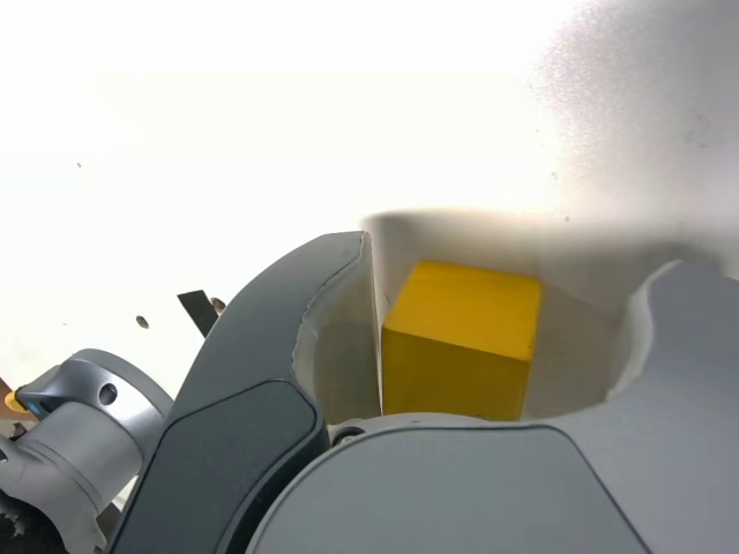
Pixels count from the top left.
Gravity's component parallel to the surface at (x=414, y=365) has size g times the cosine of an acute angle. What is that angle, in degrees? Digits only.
85

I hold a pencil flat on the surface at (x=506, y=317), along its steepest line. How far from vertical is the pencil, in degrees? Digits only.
0

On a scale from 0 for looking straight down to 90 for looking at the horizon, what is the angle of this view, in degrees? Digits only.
39

